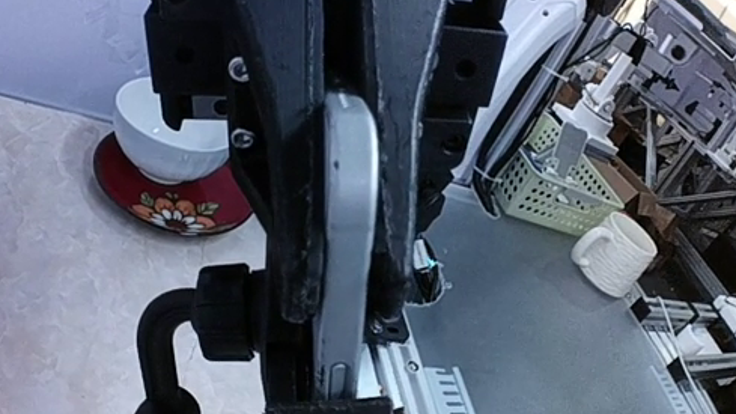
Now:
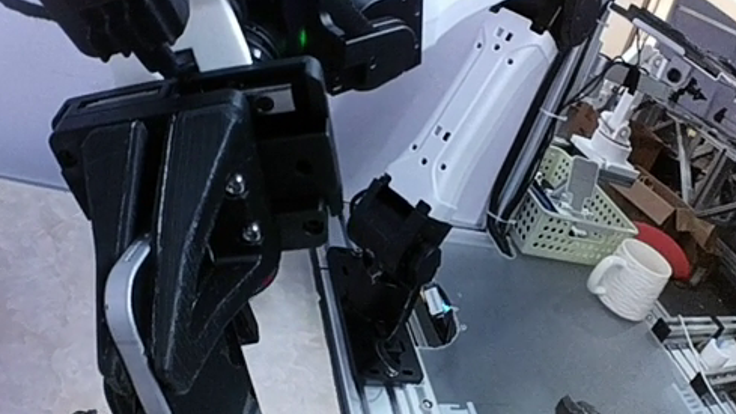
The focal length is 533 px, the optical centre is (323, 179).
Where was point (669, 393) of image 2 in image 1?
[647, 375]
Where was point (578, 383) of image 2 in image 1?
[562, 355]
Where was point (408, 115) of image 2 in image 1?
hidden
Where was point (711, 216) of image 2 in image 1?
[671, 204]
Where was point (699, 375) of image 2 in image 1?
[677, 360]
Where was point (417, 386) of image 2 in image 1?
[402, 345]
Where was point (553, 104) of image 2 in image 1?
[556, 63]
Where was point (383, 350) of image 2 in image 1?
hidden
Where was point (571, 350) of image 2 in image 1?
[554, 320]
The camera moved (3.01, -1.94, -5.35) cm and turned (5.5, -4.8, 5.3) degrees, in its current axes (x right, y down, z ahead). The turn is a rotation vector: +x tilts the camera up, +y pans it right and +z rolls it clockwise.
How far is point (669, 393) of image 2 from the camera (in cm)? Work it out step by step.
Match in image 1: (647, 375)
Lens distortion: too large to triangulate
Depth by eye ~ 54.8 cm
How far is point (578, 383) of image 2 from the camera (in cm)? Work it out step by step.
Match in image 1: (562, 355)
Lens distortion: too large to triangulate
Depth by eye ~ 53.5 cm
